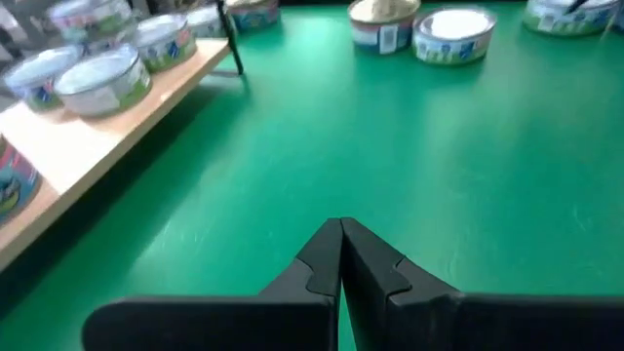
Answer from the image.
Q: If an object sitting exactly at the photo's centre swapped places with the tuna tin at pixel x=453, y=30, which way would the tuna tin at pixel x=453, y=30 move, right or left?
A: left
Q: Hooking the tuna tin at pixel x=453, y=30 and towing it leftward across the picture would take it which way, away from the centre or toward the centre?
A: toward the centre
